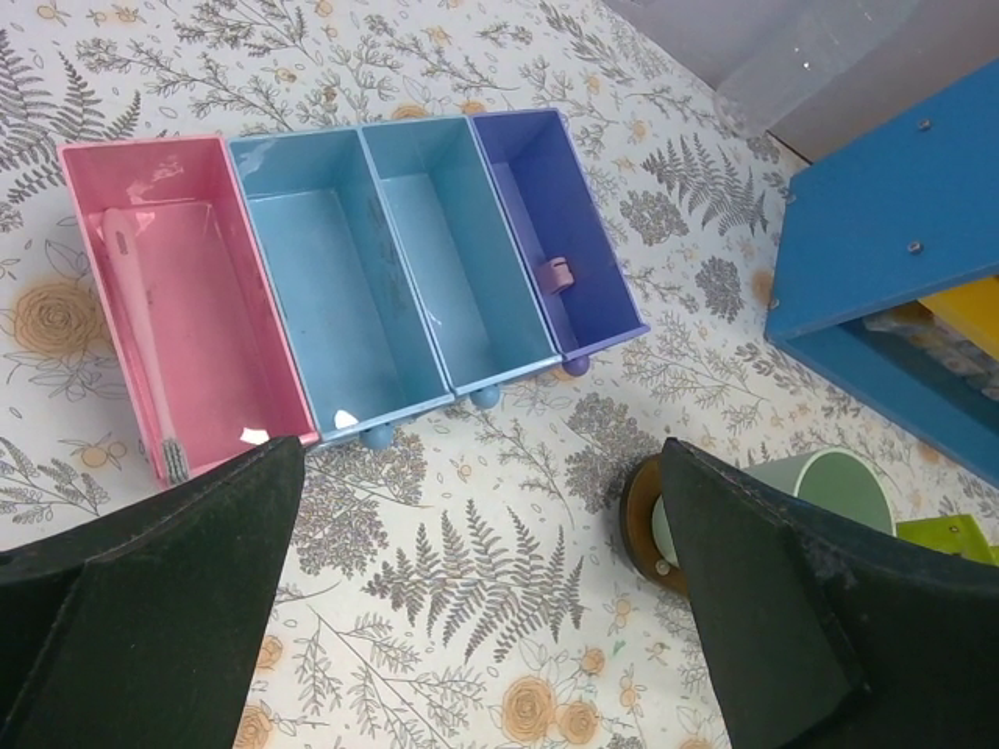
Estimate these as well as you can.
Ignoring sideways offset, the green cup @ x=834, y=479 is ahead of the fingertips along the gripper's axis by 10.8 cm.
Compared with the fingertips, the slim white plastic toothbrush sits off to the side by 19.9 cm left.
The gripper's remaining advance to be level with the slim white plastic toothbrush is 18.5 cm.
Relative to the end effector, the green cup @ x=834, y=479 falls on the right.
